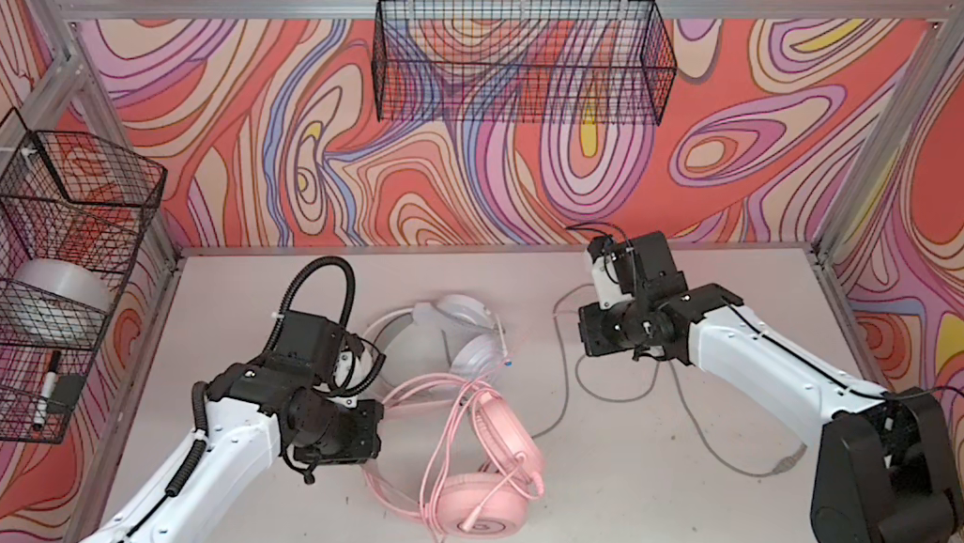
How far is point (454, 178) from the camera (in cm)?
117.9
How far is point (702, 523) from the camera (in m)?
0.910
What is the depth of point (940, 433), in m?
0.517
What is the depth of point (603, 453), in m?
0.991
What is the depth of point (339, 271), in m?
0.743
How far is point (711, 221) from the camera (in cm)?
126.2
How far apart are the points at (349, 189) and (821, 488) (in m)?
0.885
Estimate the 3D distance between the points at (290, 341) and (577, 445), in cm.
48.3
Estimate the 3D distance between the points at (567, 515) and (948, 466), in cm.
48.5
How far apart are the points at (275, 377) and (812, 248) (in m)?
1.077
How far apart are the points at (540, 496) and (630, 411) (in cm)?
34.4
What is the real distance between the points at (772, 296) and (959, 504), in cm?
70.1
